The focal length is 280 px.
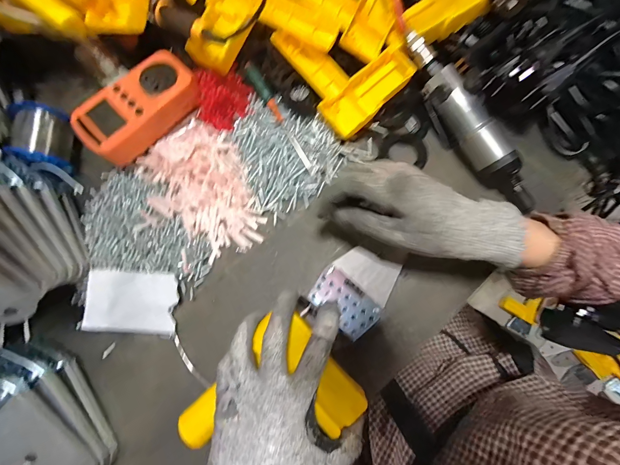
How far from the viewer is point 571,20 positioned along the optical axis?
0.285 m

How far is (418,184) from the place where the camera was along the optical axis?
219mm

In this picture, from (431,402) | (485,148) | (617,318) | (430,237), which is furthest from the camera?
(431,402)

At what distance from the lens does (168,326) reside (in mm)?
289

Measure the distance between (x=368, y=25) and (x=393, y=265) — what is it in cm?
29.4

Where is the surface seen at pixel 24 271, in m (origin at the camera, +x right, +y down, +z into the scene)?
(-0.234, 0.032, 0.229)

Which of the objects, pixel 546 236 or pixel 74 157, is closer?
pixel 546 236

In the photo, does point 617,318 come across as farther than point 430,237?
Yes

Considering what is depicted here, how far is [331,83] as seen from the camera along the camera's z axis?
328 mm

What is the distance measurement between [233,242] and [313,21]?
0.264 metres

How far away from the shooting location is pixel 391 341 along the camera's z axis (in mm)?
289

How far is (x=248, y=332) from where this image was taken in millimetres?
241

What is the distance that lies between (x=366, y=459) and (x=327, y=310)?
1.045ft

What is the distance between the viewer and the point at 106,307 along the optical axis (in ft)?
0.973

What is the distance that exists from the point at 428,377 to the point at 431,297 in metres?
0.184

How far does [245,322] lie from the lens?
0.822 feet

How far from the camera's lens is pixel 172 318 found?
29.3 centimetres

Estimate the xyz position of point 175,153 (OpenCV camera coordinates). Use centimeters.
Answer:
(-15.0, -8.8, 31.2)

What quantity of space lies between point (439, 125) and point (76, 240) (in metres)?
0.435

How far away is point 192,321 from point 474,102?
389 mm

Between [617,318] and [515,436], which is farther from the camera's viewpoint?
[617,318]

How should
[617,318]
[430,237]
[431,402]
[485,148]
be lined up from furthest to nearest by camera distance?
[431,402] → [485,148] → [617,318] → [430,237]

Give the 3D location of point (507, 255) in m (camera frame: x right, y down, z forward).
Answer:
(0.154, 0.018, 0.217)
